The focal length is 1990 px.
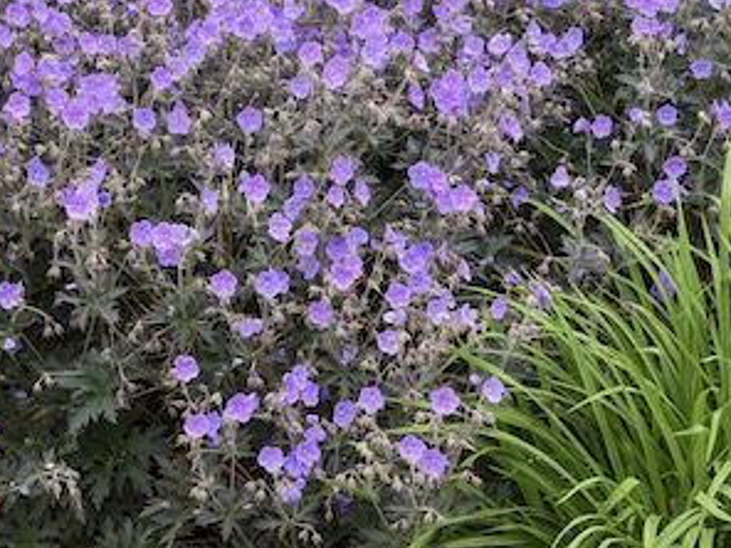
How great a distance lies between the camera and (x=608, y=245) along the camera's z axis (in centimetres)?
322

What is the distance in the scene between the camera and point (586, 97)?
3370 mm

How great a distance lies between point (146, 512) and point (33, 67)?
717mm

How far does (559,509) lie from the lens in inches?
111

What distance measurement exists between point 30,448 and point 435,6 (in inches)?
43.1

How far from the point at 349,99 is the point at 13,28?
0.62m

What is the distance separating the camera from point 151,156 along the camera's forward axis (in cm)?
288

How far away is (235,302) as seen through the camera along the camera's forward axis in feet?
9.34

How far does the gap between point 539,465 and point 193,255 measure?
58 centimetres

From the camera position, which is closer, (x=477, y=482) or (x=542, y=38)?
(x=477, y=482)

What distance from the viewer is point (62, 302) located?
9.29 feet

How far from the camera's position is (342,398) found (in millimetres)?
2757

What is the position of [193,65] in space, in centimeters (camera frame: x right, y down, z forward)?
(-25, -31, 292)

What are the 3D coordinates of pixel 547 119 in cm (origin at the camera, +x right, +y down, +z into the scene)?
(31, -26, 343)

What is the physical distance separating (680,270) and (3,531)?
1.03 m

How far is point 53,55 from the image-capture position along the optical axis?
3050 millimetres

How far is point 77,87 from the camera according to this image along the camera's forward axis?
9.65 feet

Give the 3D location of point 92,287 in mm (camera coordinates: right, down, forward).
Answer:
(-363, 19, 2634)

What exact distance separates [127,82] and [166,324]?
438 mm
